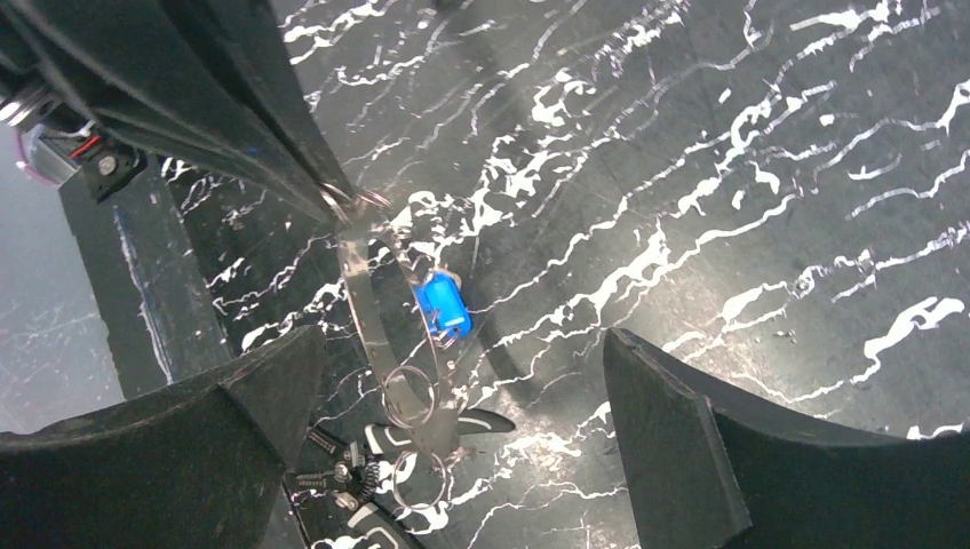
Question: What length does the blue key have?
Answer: roughly 0.041 m

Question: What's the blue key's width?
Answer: roughly 0.028 m

